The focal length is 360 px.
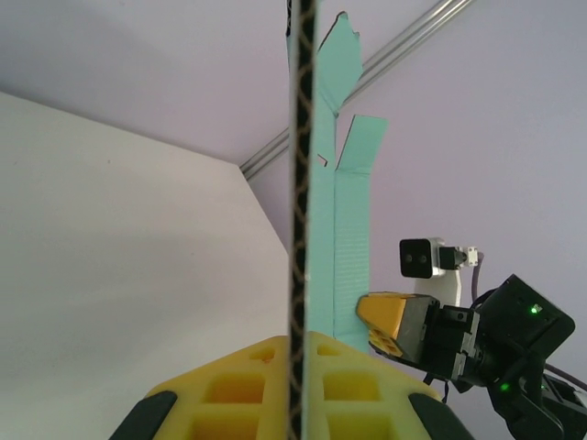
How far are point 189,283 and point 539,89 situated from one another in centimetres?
71.7

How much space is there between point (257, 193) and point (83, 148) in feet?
1.548

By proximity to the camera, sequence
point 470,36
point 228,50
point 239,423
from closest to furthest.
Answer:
point 239,423 → point 228,50 → point 470,36

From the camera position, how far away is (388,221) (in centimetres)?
78.2

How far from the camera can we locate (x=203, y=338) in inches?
17.80

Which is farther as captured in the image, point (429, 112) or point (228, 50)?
point (429, 112)

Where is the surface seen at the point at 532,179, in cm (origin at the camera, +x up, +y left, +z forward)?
(7.8, -46.2, 68.0)

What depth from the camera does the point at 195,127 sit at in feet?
2.184

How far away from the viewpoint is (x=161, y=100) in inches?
21.93

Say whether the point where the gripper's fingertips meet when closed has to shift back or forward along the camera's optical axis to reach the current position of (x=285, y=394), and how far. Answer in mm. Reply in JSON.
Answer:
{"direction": "back", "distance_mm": 31}

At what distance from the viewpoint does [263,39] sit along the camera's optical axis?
55.5 cm

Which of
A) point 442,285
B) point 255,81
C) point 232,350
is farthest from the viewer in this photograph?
point 255,81

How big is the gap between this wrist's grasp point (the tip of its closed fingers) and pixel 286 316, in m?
0.576

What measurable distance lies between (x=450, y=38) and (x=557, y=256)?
0.476 metres

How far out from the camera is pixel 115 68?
1.509 feet

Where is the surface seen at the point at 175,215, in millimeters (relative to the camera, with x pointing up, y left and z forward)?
(6, 178, 557)

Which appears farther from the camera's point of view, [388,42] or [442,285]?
[388,42]

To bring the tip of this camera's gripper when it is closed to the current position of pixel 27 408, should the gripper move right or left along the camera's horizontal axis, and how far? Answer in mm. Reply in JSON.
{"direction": "left", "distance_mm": 197}

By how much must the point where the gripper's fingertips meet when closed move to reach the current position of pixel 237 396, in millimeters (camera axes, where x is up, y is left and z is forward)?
(-1, 13, -21)

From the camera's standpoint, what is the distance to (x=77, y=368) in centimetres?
30.9

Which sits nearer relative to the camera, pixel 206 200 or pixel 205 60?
pixel 205 60

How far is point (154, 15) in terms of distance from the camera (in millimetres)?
421

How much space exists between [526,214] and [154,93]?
698mm

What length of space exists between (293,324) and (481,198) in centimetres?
76.1

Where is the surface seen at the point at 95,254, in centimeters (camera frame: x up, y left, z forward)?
(-3.8, 21.5, 39.4)

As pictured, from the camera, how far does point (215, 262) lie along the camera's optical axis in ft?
1.872

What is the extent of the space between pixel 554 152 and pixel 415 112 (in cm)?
26.8
